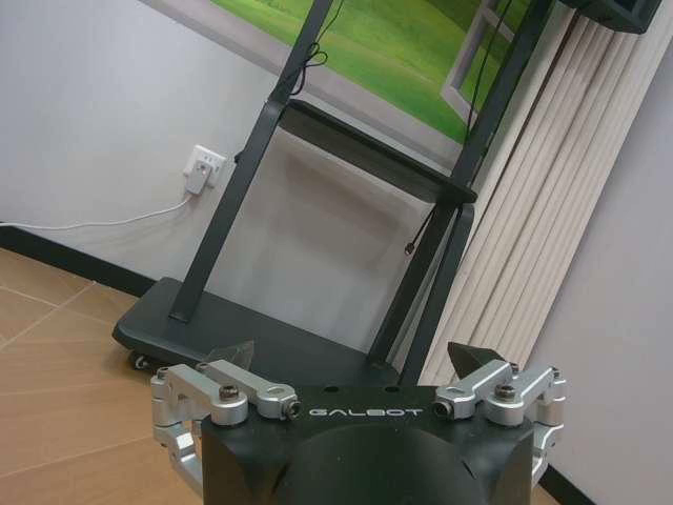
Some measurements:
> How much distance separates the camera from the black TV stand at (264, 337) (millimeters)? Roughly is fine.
948
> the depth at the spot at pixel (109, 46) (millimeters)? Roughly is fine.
980
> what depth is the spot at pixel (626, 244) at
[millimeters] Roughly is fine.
1101
